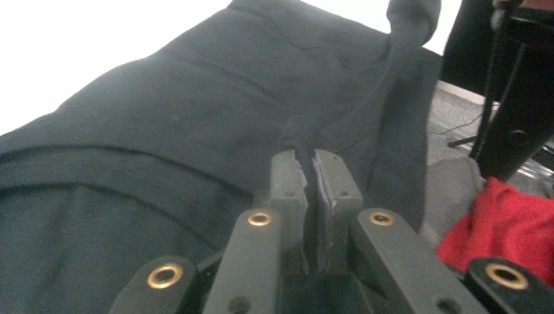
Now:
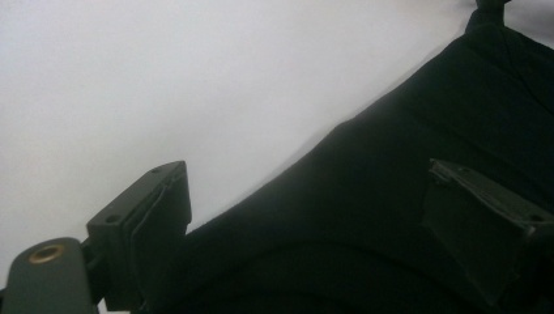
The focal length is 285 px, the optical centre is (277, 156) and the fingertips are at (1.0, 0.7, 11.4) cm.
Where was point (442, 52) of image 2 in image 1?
[211, 16]
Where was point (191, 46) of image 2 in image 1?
out of view
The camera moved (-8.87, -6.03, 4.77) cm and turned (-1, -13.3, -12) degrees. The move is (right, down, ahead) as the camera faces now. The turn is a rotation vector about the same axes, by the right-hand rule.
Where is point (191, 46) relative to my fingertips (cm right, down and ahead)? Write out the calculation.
Same point in image 1: out of view, so can't triangulate
Depth by eye: about 21.5 cm
Right of the camera: about -6.6 cm
Down from the camera: about -8.4 cm
From the fingertips = (right, down, depth) - fingertips = (-6.6, -8.4, 21.5) - (1.0, 0.7, 11.4) = (-7.6, -9.1, 10.1) cm
Is that point where the fingertips would close? no
